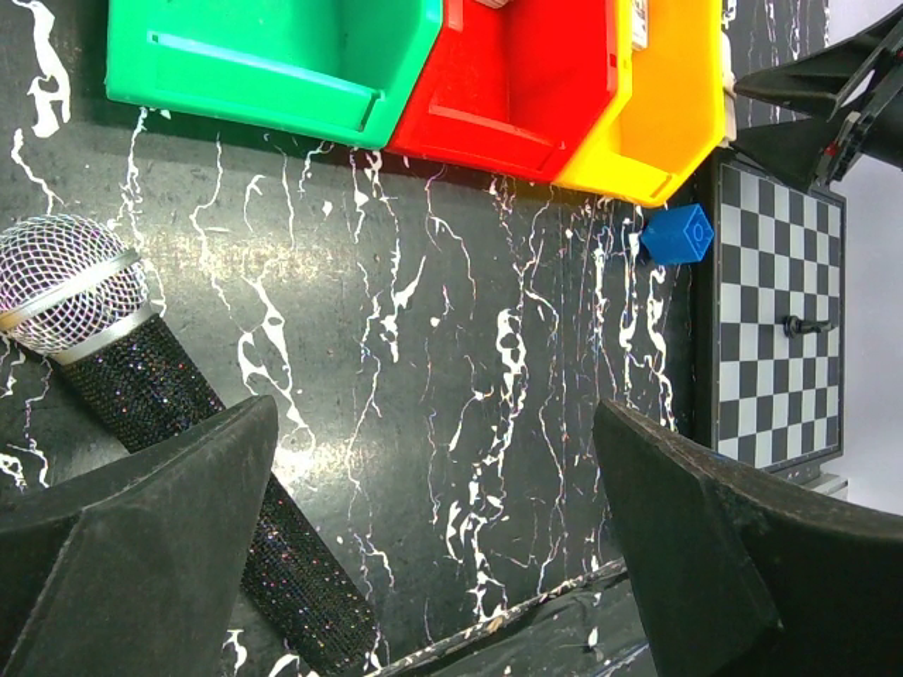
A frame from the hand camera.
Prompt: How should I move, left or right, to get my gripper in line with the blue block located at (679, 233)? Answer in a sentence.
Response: Relative to the gripper, the blue block located at (679, 233) is on the right.

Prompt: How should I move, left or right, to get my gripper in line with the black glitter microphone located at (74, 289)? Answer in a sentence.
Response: Relative to the gripper, the black glitter microphone located at (74, 289) is on the left.

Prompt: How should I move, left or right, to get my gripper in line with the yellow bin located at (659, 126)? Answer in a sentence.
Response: Relative to the gripper, the yellow bin located at (659, 126) is on the right.

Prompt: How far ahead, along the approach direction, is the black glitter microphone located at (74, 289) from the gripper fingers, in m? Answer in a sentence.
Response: Looking down the gripper's axis, the fingertips are behind the black glitter microphone located at (74, 289) by 0.047m.

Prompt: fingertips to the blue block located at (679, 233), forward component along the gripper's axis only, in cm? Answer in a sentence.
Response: The along-axis distance from the fingertips to the blue block located at (679, 233) works out to 25.2cm.

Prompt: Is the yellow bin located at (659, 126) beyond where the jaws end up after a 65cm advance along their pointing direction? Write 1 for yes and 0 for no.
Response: 0

